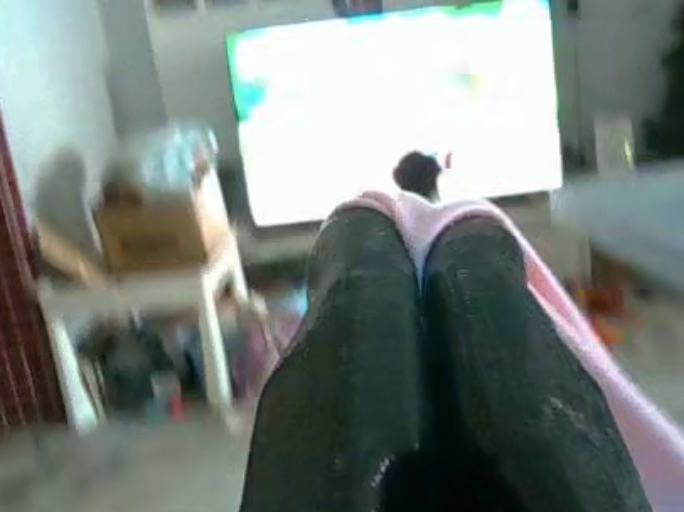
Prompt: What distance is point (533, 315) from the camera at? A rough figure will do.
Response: 7 centimetres

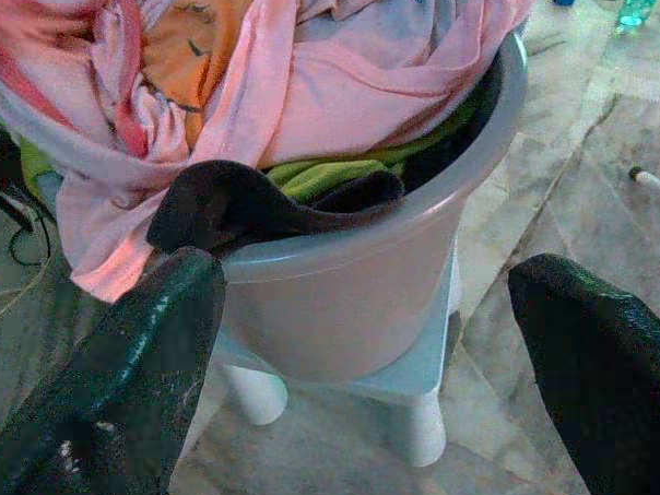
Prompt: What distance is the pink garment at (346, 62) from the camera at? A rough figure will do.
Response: 23 centimetres

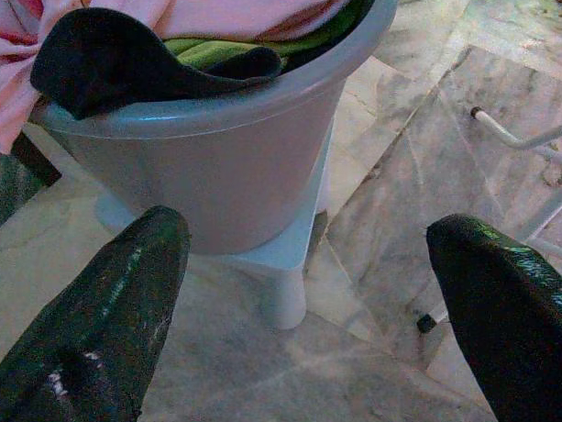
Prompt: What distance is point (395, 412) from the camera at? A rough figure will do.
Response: 63 centimetres

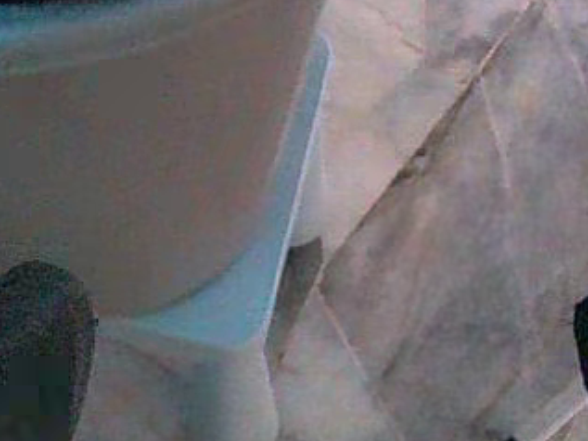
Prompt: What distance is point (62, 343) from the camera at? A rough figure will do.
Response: 9 centimetres

